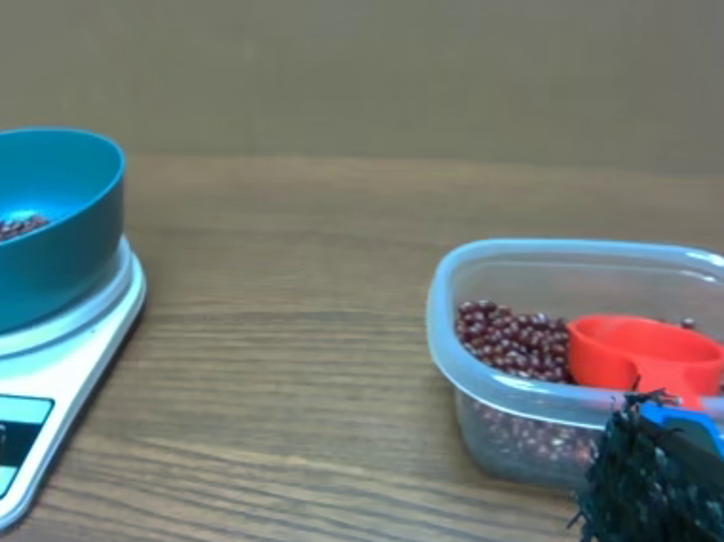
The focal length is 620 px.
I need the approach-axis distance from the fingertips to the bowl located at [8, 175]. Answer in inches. 12.9 in
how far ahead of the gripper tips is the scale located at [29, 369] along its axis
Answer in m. 0.195 m
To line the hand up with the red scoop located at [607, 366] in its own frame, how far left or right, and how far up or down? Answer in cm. right by 13.1 cm / down by 9.8 cm
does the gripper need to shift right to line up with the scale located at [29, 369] no
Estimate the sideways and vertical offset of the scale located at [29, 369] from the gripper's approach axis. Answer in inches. left by 5.9 in / down by 5.7 in
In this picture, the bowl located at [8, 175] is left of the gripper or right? left
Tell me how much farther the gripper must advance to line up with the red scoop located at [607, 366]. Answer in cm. 14.2 cm
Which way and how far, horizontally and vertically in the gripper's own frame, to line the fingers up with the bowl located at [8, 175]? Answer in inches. left by 8.2 in / down by 3.3 in
